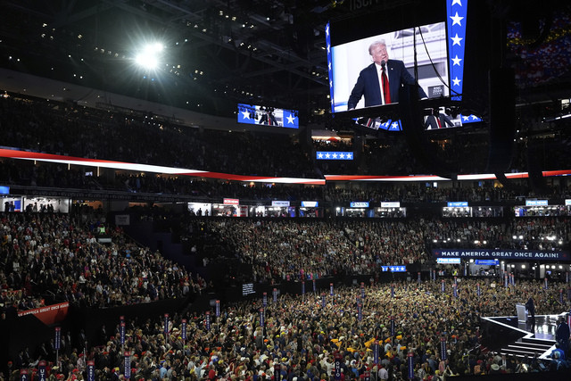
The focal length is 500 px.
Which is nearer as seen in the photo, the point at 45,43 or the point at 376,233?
the point at 45,43

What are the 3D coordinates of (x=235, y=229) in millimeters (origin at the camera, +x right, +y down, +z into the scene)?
(-3747, 2971, 38031)

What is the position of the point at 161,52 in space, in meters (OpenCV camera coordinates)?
(-5.73, -6.41, 23.30)

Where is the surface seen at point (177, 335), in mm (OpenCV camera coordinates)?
(-4075, 5433, 18891)

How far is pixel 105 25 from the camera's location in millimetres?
23406

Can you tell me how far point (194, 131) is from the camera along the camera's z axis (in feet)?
139

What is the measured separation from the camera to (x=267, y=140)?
47.9 meters

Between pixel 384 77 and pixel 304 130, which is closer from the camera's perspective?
pixel 384 77

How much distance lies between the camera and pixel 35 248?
2308cm

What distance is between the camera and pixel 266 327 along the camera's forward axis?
19.7 meters

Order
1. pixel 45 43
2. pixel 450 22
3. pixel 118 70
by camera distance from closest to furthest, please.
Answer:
pixel 450 22 < pixel 45 43 < pixel 118 70

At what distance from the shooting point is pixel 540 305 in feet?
88.1

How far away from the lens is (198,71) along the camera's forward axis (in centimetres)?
2630

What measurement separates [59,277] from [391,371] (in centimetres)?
1452

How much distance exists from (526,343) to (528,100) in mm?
11134

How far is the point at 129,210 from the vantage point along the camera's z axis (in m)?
32.9

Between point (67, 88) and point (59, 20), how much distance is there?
11.5 metres

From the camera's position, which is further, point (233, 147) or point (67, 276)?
point (233, 147)

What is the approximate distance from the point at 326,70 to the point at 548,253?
86.4 feet

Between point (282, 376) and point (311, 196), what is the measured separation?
35558 mm

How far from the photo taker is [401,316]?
22.1 meters

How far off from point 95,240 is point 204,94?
10115 mm

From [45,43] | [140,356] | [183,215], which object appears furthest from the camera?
[183,215]
